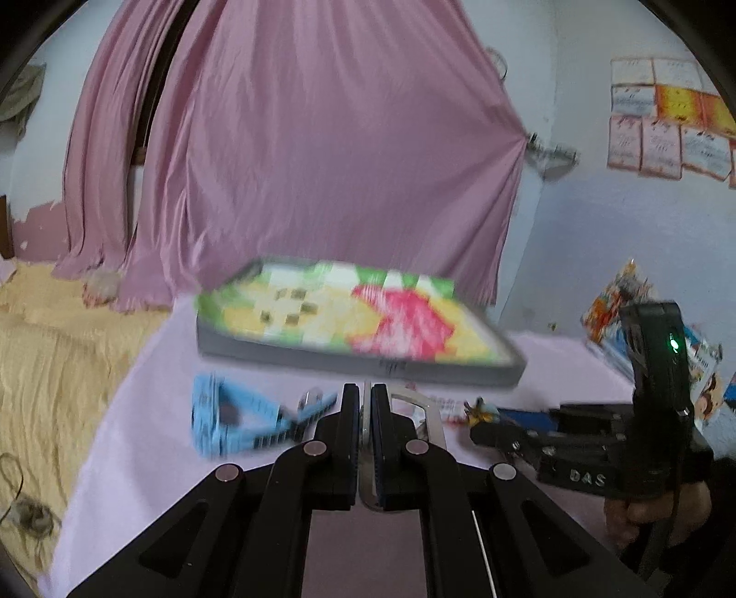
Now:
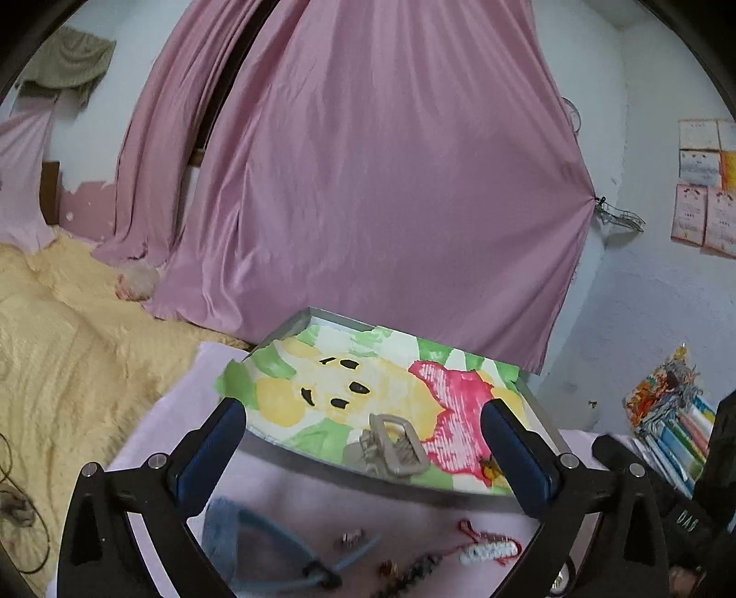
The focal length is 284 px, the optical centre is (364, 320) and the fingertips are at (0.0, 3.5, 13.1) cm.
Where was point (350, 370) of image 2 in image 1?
[300, 297]
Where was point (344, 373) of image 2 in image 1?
[295, 299]
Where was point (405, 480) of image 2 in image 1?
[351, 354]
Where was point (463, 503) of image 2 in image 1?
[402, 368]
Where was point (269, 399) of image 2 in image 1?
[236, 321]
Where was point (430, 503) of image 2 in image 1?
[376, 375]
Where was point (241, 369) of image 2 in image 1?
[211, 300]
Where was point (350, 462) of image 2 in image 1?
[305, 349]
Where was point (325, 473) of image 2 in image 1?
[286, 360]
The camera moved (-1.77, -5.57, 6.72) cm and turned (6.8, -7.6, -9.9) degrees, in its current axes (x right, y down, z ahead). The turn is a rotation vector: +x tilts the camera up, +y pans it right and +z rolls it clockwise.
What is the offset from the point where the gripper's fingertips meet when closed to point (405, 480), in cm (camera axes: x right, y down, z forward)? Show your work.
In image 1: (351, 354)
Lens distortion: too large to triangulate
Depth ~ 16.7 cm
Right of the camera ~ 2.8 cm
Down from the camera ~ 10.7 cm
From the fingertips = (right, down, depth) - fingertips = (2.8, 10.7, 16.7) - (0.0, 3.5, 13.1) = (2.8, 7.2, 3.6) cm
If I closed now, would that point be between the fingertips? no
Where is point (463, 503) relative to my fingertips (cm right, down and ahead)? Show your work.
In image 1: (402, 368)
Lens distortion: too large to triangulate
Depth ~ 17.4 cm
Right of the camera ~ 7.6 cm
Down from the camera ~ 13.9 cm
From the fingertips = (right, down, depth) - fingertips = (7.6, 13.9, 17.4) - (0.0, 3.5, 13.1) = (7.6, 10.4, 4.3) cm
If I closed now, would that point be between the fingertips? no
